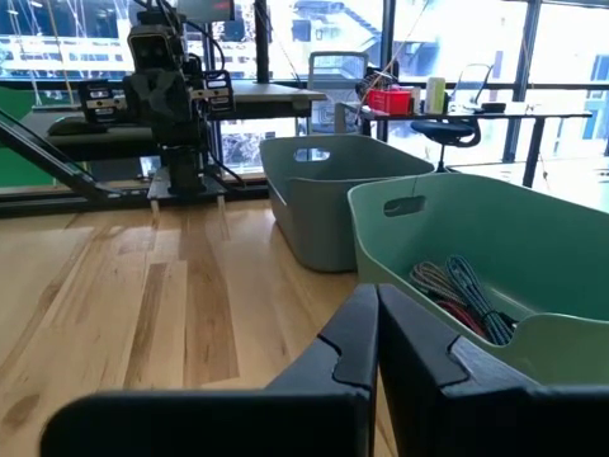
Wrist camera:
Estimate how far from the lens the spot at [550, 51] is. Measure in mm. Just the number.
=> 4069
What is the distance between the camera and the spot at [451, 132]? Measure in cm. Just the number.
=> 317.2
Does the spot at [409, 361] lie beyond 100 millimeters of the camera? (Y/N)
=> N
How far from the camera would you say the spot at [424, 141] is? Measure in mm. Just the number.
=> 3581
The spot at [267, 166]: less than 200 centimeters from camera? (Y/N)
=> Y
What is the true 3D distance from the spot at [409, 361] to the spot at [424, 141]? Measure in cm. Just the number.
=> 374.8
